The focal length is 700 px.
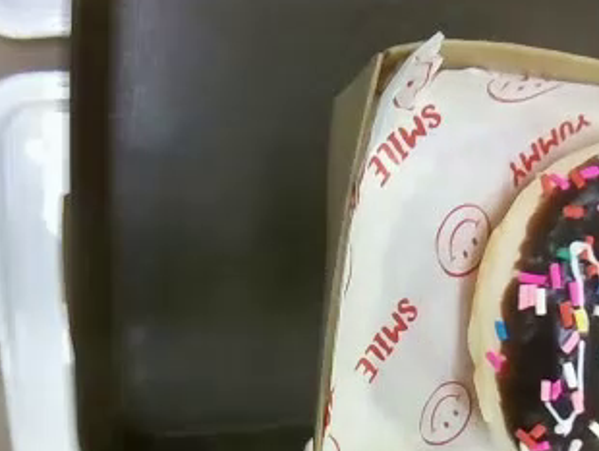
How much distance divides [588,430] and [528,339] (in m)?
0.03

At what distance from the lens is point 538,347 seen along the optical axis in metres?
0.16

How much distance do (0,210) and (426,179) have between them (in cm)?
37.0

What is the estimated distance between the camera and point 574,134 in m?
0.18

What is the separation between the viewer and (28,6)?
44.5 cm

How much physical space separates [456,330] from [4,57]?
0.40 m

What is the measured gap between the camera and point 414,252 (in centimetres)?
16.8

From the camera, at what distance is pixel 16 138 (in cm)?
45.1

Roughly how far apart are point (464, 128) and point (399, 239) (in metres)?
0.03

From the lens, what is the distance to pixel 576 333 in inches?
6.05

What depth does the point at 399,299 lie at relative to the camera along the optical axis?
16.8 centimetres

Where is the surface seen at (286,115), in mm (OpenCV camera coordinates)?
(-5, -49, 310)

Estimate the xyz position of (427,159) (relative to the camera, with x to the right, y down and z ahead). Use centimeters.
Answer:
(3.0, -1.6, 16.4)

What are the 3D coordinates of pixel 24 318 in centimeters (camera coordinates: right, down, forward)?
(-19.5, 6.2, 46.5)

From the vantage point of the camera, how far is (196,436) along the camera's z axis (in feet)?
1.01

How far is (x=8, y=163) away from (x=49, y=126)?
0.123ft

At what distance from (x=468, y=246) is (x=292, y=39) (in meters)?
0.17

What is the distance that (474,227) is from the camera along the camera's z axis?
17.2 centimetres
